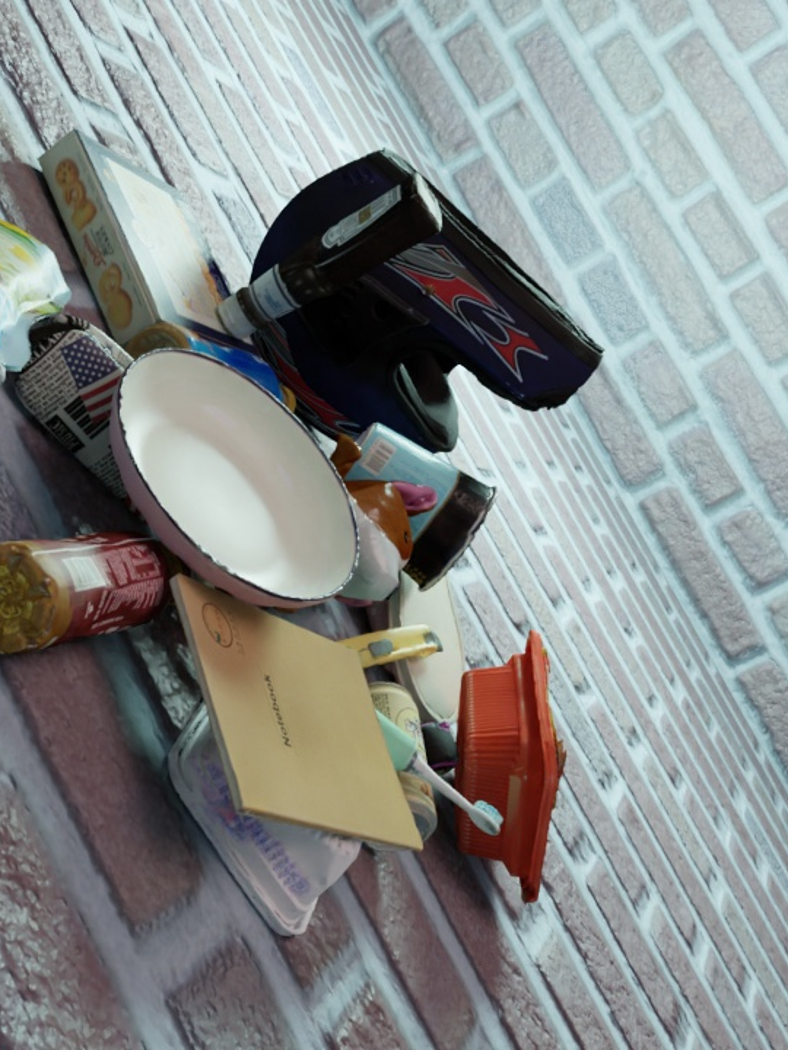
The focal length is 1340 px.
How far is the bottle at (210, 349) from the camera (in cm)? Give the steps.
Opposite edges: (125, 341), (295, 398)
True span ≈ 14.2 cm
Span in the image = √((295 − 125)² + (398 − 341)²) = 179 px
Distance from the camera = focal length × true span / span in the image = 1340 × 14.2 / 179 = 106.3 cm
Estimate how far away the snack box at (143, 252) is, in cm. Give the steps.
Opposite edges: (42, 154), (247, 346)
True span ≈ 23.0 cm
Span in the image = √((247 − 42)² + (346 − 154)²) = 281 px
Distance from the camera = focal length × true span / span in the image = 1340 × 23.0 / 281 = 109.7 cm
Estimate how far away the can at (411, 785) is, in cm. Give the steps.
Opposite edges: (386, 681), (387, 851)
True span ≈ 12.3 cm
Span in the image = √((387 − 386)² + (851 − 681)²) = 170 px
Distance from the camera = focal length × true span / span in the image = 1340 × 12.3 / 170 = 97.0 cm
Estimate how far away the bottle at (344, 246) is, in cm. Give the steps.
Opposite edges: (231, 333), (434, 195)
True span ≈ 19.9 cm
Span in the image = √((434 − 231)² + (333 − 195)²) = 245 px
Distance from the camera = focal length × true span / span in the image = 1340 × 19.9 / 245 = 108.8 cm
